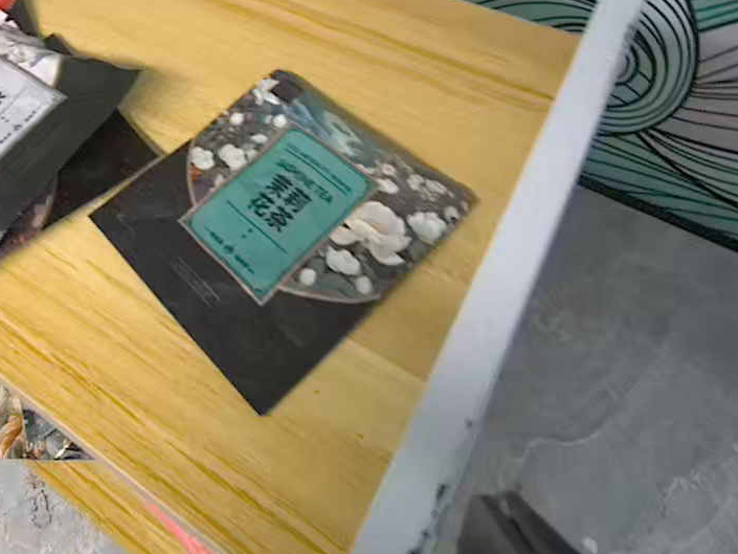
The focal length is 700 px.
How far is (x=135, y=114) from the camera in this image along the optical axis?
23.3 centimetres

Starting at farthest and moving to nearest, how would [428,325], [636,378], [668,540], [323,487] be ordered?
[636,378], [668,540], [428,325], [323,487]

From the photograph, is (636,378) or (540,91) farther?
(636,378)

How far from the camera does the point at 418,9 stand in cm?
26.4

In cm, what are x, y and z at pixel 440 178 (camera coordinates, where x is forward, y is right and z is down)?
(22.8, 2.0, -2.9)

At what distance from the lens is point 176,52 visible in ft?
0.810

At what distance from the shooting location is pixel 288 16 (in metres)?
0.258

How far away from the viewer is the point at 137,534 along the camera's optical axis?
0.336 m

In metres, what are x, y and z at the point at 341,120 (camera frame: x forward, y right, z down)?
(0.235, -0.009, -0.048)

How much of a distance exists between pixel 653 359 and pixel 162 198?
1.491 ft

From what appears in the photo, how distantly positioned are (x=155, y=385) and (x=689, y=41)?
20.23 inches

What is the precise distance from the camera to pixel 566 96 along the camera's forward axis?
0.719 feet

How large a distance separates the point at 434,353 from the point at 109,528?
0.212 m

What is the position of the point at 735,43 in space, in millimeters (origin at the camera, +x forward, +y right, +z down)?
(567, 243, -157)

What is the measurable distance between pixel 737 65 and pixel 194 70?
0.465 meters

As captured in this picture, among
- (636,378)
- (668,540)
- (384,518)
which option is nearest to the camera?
(384,518)

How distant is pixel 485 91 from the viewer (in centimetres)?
24.8

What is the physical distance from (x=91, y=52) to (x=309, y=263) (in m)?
0.117

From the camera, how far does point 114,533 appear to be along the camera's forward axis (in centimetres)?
33.8

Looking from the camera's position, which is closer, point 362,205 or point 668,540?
point 362,205

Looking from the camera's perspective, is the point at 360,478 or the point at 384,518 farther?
the point at 360,478

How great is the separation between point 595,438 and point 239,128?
39.8 cm

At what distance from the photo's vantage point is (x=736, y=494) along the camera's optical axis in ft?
1.817
